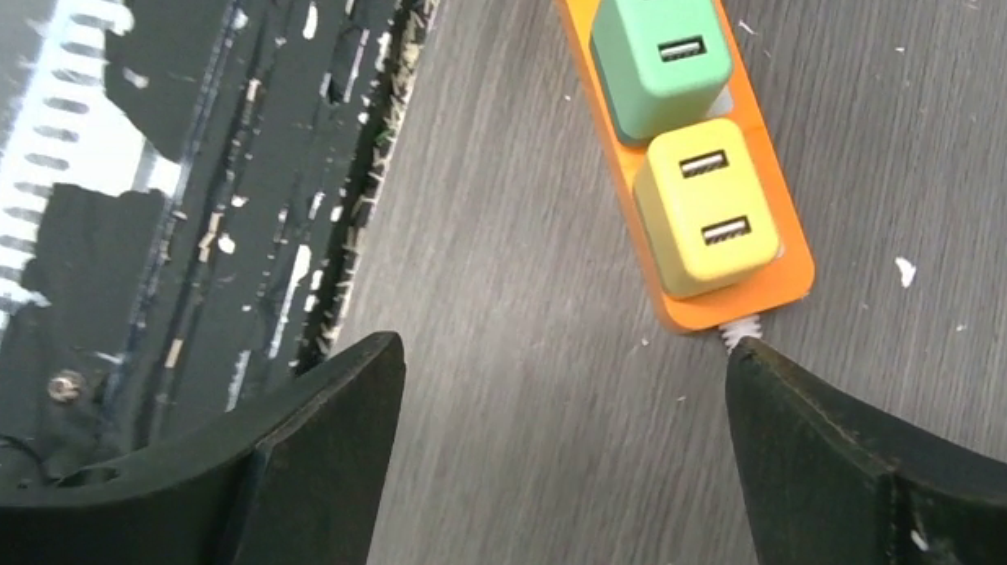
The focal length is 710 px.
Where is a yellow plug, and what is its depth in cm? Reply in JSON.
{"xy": [699, 191], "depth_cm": 17.8}
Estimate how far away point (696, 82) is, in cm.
18.0
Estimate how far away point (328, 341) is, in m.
0.253
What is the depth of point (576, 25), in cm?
23.1
